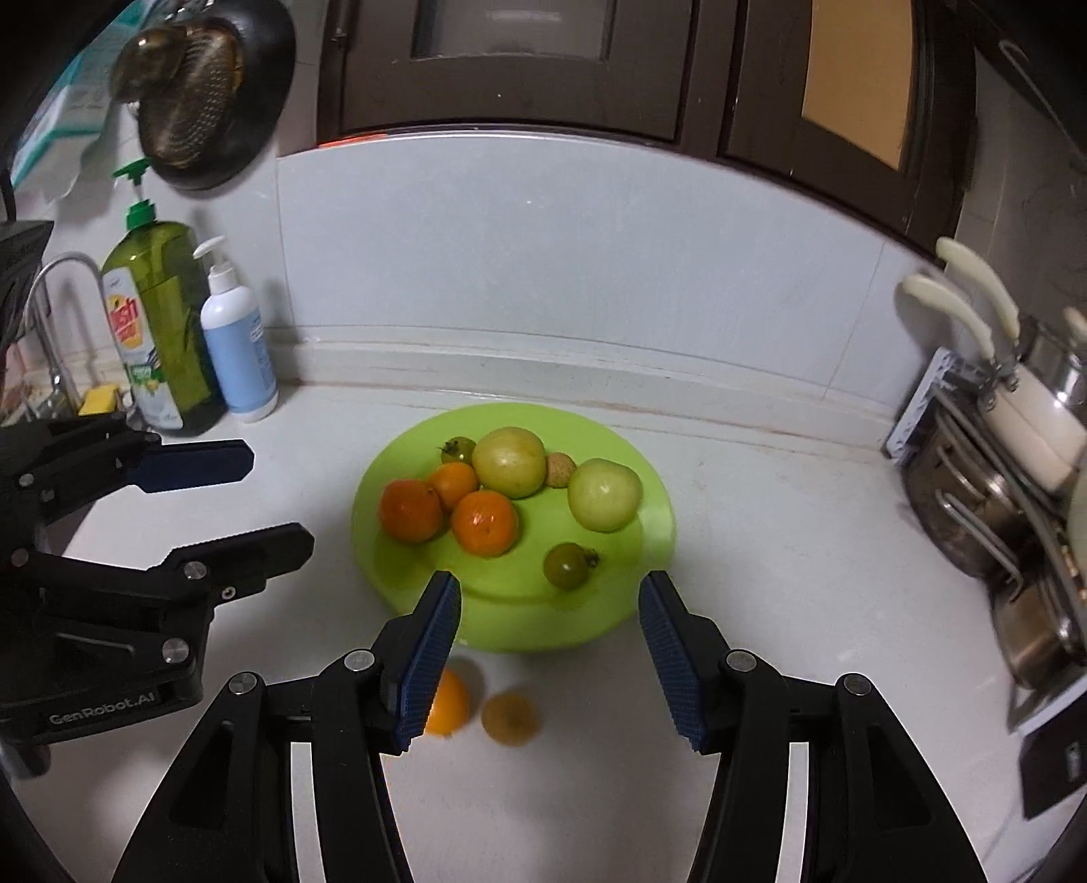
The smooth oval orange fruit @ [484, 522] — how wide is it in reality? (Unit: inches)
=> 1.6 inches
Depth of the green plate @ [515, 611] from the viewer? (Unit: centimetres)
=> 22.9 centimetres
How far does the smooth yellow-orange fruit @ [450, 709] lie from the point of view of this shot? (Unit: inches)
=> 6.7 inches
